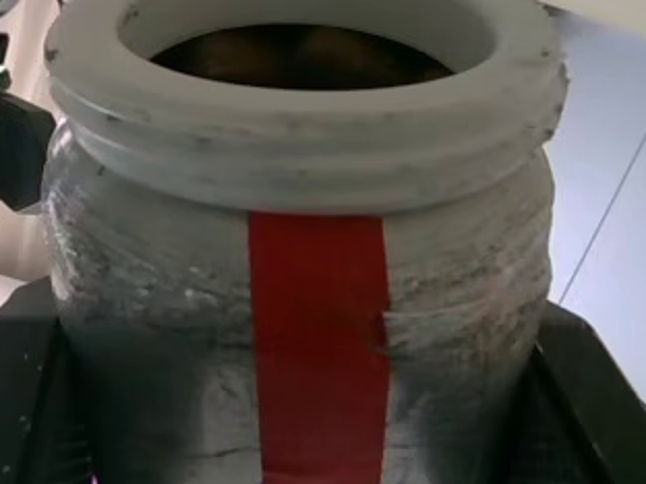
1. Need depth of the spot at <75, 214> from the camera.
about 65 mm
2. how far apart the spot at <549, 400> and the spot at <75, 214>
about 43 mm
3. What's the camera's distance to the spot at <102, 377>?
about 70 mm
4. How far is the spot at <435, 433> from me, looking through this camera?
about 69 mm
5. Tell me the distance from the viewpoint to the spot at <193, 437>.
about 68 mm
